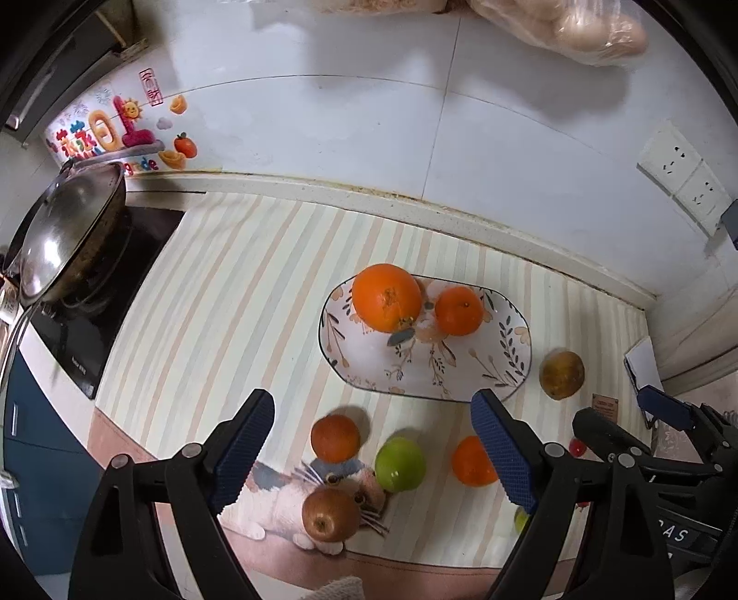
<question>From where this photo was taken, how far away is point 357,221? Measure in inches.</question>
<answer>17.1</answer>
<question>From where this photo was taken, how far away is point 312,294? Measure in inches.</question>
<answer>14.9</answer>
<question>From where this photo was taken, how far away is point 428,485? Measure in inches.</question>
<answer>11.1</answer>
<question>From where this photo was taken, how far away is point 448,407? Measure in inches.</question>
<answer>12.7</answer>
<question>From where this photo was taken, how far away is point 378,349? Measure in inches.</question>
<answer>13.5</answer>
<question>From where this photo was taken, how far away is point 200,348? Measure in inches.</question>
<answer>13.3</answer>
